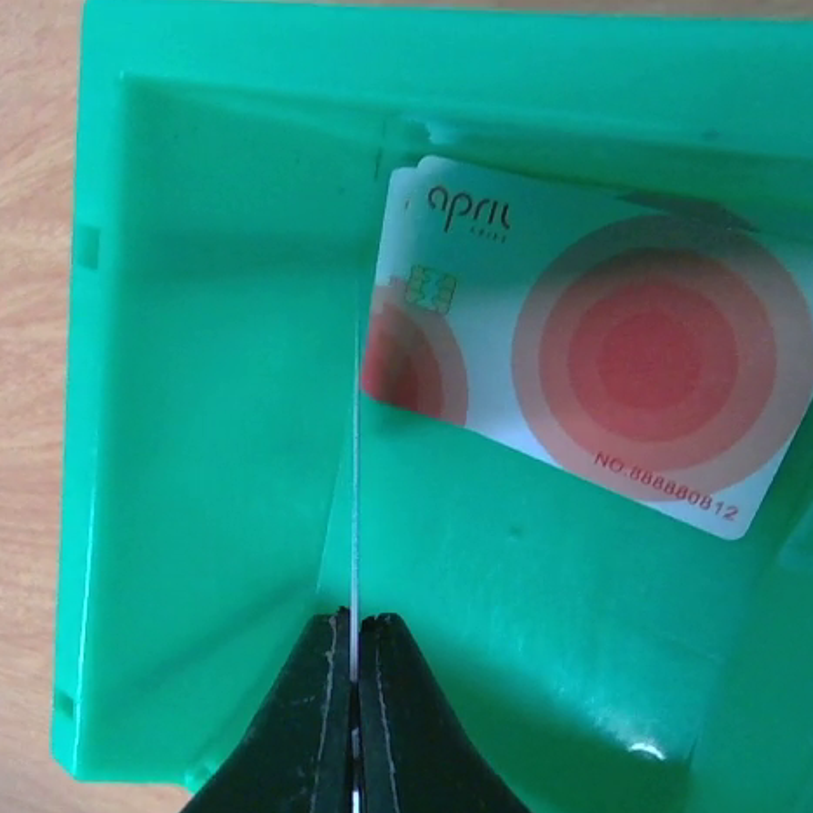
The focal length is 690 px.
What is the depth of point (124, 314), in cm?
10.7
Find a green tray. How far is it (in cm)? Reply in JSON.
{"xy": [646, 671], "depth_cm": 14.6}
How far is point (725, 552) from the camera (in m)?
0.13
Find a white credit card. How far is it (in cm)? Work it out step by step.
Pixel: (643, 349)
Opposite edges: (382, 234), (807, 404)
Span in the image = sqrt((807 - 382)**2 + (404 - 234)**2) = 458 px
Actual span ~ 9.0 cm
Distance from the camera = focal length * actual span / span in the image = 690 * 9.0 / 458 = 13.6 cm
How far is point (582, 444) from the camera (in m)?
0.14
